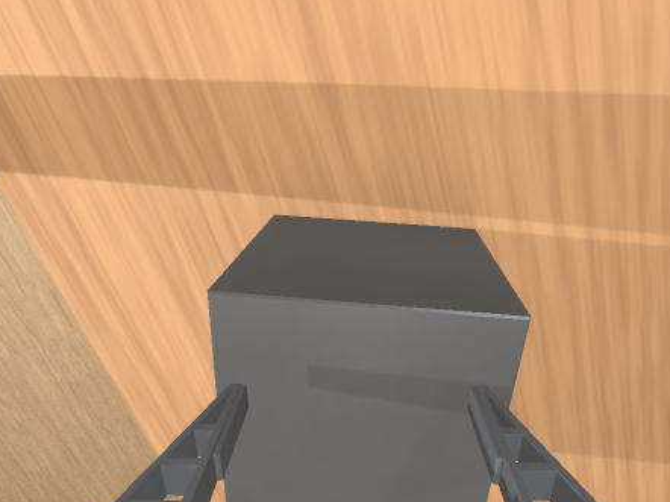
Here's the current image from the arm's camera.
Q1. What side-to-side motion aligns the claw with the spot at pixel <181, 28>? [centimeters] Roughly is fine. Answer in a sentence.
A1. The sideways correction needed to align the end effector with the spot at pixel <181, 28> is 8 cm to the left.

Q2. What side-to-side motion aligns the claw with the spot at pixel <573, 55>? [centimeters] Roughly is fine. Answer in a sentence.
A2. The sideways correction needed to align the end effector with the spot at pixel <573, 55> is 9 cm to the right.

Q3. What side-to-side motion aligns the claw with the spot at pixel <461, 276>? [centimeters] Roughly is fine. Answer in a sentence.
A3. The sideways correction needed to align the end effector with the spot at pixel <461, 276> is 4 cm to the right.

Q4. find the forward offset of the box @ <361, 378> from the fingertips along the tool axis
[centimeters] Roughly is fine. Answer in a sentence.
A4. Along the tool axis, the box @ <361, 378> sits beyond the tool tip by 1 cm.

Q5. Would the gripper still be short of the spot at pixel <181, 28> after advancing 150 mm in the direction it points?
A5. nope

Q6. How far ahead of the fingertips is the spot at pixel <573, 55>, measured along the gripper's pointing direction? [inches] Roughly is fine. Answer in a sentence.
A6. The spot at pixel <573, 55> lies ahead of the gripper tips, along the gripper axis, by 4 in.

